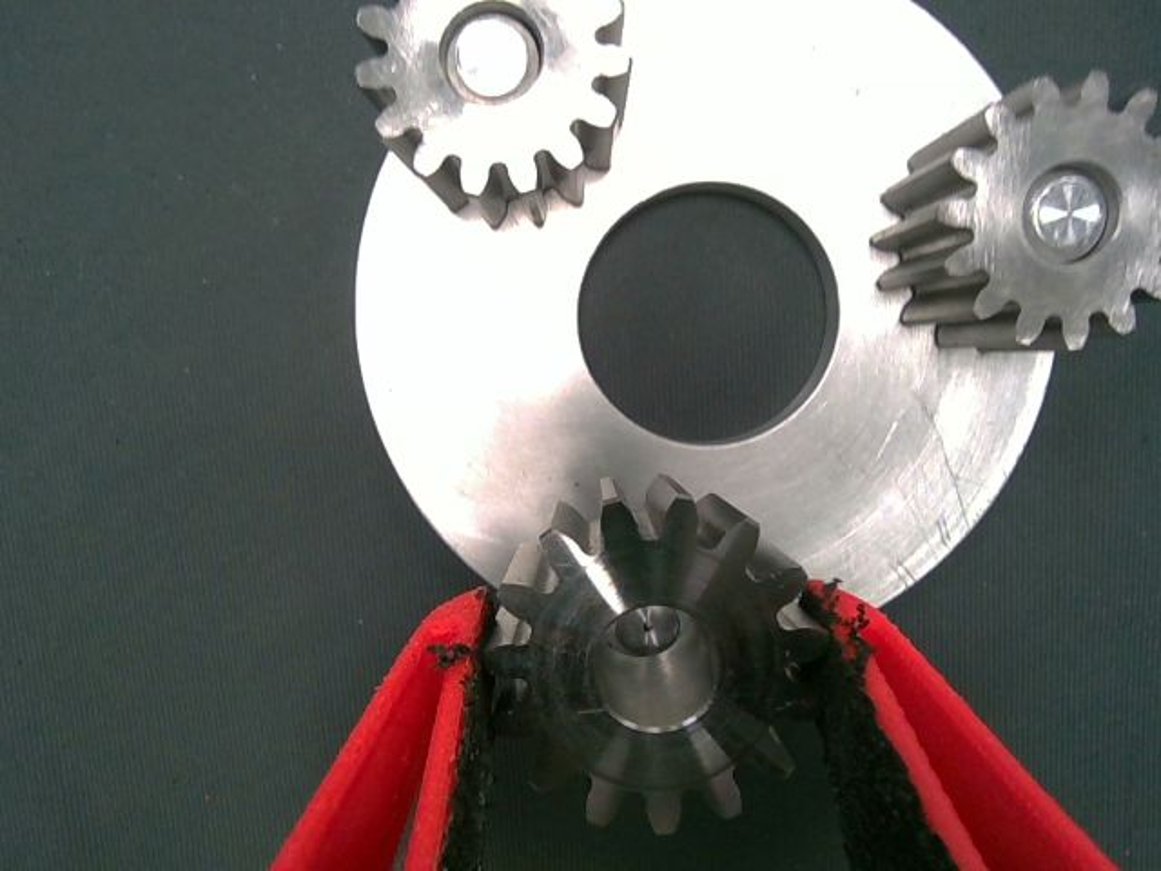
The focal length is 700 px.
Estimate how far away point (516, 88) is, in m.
0.11
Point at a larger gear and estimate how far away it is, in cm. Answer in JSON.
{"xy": [655, 643], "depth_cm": 8.8}
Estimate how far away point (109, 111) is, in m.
0.14
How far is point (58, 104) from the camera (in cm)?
14.5
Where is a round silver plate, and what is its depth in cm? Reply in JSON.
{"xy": [800, 104], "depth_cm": 13.5}
